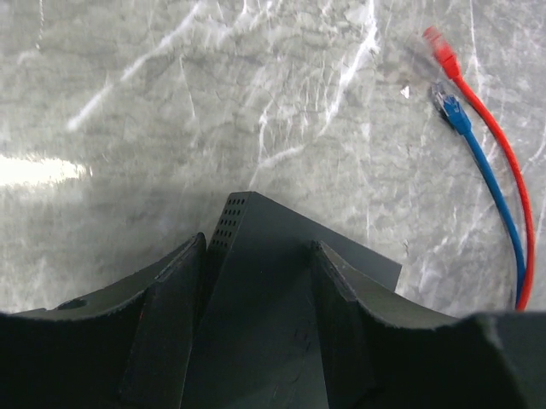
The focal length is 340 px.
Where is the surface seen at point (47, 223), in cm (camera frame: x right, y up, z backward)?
(-8.5, -0.6, -12.5)

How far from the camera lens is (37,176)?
124 millimetres

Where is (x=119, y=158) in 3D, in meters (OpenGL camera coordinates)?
(-0.063, 0.020, -0.137)

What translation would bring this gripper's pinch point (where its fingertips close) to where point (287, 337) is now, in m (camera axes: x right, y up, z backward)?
(0.013, -0.041, 0.001)

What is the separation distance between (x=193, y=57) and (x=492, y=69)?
0.25 m

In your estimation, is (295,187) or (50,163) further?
(295,187)

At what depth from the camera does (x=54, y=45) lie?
0.13 meters

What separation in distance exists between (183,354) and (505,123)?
0.31 metres

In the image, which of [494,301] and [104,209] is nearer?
[104,209]

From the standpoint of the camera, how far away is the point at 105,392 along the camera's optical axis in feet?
0.21

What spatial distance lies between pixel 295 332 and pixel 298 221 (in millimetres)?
50

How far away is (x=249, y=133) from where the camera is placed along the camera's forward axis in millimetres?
166

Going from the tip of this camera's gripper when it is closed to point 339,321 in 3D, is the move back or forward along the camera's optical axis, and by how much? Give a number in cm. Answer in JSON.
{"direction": "back", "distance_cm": 6.0}

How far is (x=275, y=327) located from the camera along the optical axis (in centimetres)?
14.6

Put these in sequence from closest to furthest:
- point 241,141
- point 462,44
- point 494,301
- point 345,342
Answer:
point 345,342
point 241,141
point 462,44
point 494,301

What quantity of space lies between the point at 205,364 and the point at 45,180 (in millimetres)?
93

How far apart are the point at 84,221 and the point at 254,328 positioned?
3.19 inches

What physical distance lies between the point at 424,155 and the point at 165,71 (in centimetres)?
17.6

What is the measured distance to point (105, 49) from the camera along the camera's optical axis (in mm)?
134

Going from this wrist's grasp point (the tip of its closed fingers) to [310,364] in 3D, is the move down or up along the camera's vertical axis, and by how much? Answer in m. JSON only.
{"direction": "down", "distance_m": 0.056}

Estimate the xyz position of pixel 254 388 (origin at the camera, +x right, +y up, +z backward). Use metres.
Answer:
(-0.007, -0.077, -0.141)

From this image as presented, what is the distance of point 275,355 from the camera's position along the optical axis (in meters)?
0.15

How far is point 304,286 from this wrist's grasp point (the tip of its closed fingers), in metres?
0.03

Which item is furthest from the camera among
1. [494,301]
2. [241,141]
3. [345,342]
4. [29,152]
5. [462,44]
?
[494,301]

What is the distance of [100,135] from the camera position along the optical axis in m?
0.13

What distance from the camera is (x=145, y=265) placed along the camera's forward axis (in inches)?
5.60
